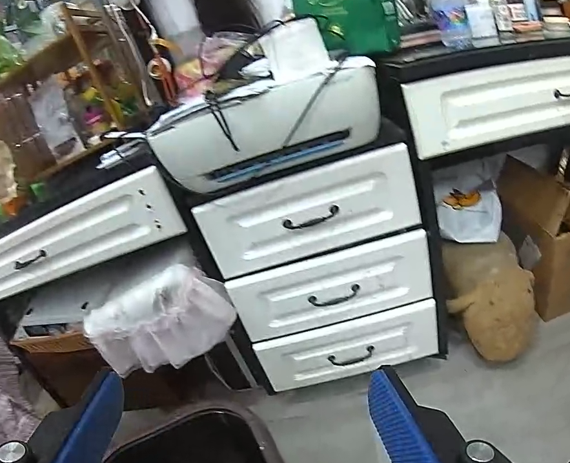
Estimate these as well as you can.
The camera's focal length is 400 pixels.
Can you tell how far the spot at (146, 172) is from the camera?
Close to 0.72 m.
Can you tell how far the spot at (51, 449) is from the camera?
Close to 0.07 m.
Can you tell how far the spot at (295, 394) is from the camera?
Close to 1.02 m.
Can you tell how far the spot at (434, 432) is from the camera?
Close to 0.08 m.
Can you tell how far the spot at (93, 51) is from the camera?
Close to 0.84 m.
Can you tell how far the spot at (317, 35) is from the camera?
Close to 0.62 m.
